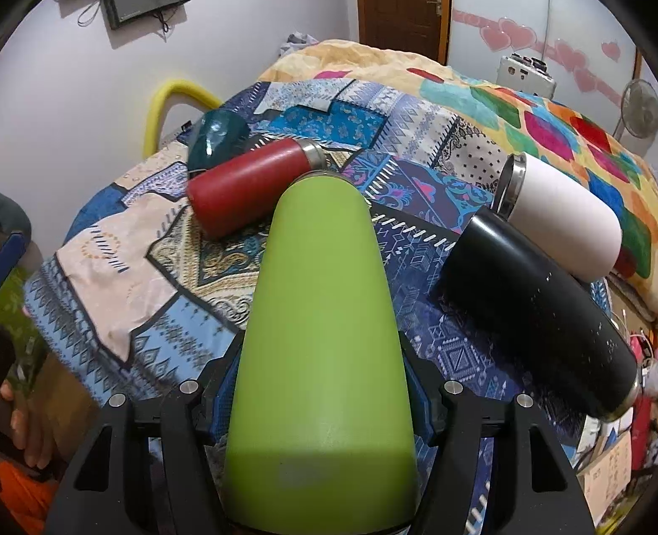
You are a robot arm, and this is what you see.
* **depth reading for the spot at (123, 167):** 32.9 inches
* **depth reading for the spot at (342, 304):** 3.4 inches
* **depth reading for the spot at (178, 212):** 9.4 inches
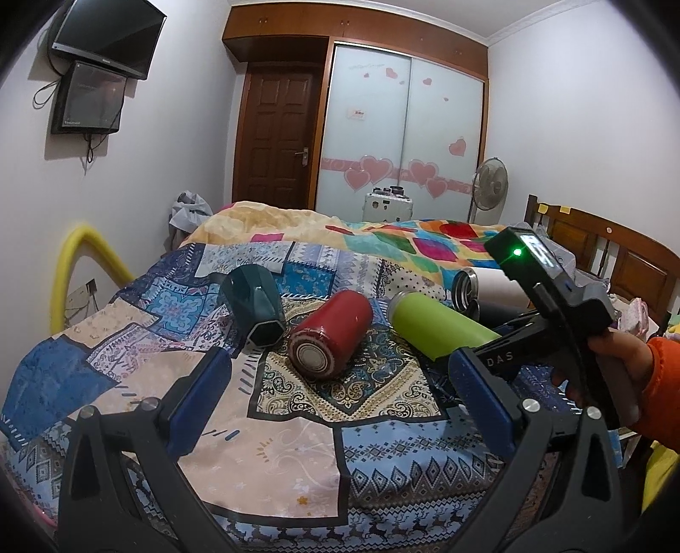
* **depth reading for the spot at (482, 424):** 2.8 inches
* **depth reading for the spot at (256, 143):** 96.5 inches
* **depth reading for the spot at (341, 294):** 12.1 inches
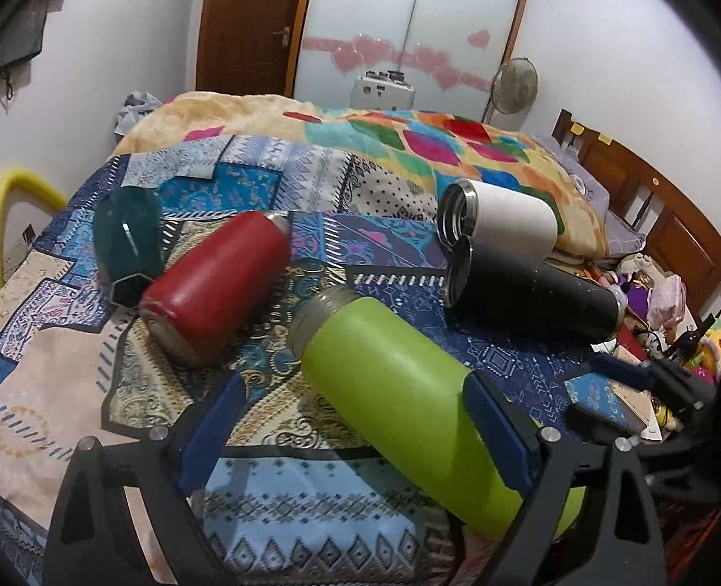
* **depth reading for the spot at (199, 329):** 5.4 inches
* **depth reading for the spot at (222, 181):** 16.6 inches
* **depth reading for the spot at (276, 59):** 70.3 inches
